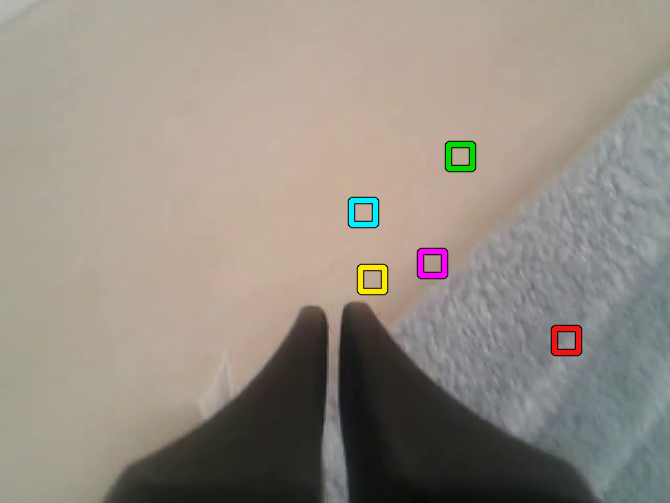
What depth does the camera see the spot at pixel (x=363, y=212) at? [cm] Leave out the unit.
18.6

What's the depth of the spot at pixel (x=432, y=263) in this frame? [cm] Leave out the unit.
17.1

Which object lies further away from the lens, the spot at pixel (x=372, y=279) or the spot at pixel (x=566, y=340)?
spot at pixel (x=372, y=279)

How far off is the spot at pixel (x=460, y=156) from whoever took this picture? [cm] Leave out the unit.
18.3

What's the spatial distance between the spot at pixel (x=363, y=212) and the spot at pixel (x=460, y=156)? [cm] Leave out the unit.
3.9

